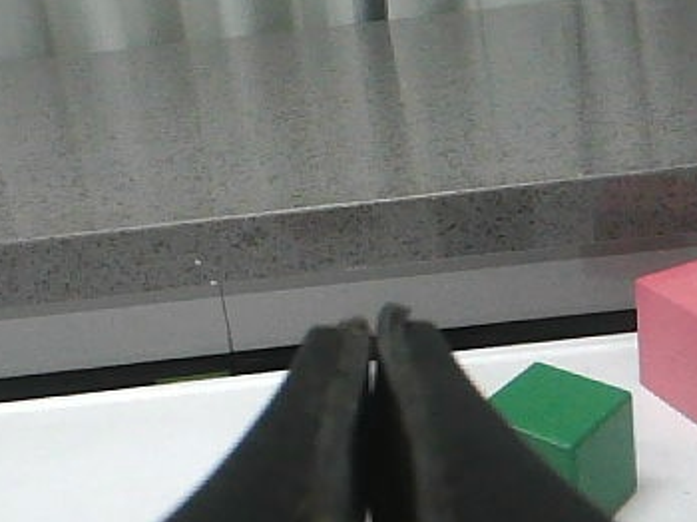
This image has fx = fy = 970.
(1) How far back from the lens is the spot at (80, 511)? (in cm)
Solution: 47.9 centimeters
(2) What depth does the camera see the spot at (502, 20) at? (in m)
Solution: 0.990 meters
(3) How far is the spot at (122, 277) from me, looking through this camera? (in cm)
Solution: 55.0 centimeters
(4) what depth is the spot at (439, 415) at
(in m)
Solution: 0.095 meters
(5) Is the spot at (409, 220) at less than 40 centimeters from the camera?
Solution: No
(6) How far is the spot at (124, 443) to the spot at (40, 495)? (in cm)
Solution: 4.9 centimeters
